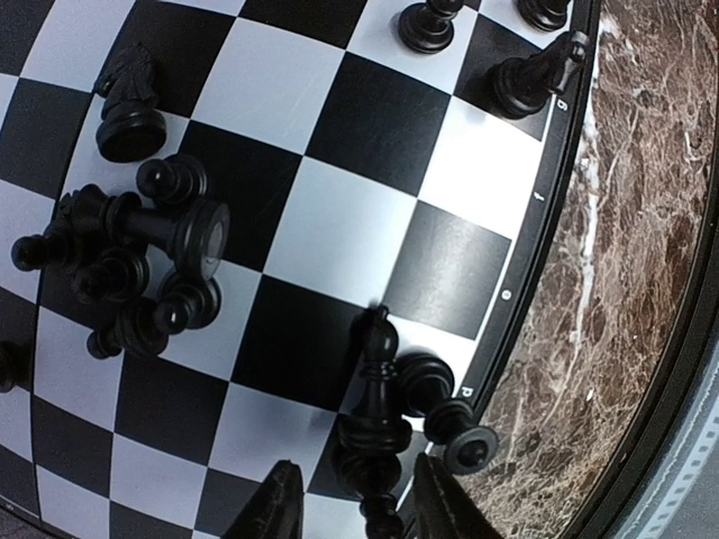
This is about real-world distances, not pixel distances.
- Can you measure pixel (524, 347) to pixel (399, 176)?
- 8.0 cm
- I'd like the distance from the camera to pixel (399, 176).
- 9.8 cm
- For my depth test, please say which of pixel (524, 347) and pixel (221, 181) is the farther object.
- pixel (524, 347)
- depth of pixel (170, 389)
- 9.7 cm
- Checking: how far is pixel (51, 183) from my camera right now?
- 8.4 cm
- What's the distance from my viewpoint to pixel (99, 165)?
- 8.6 cm
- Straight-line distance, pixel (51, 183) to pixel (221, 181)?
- 5.3 cm
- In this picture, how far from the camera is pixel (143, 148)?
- 8.2 cm
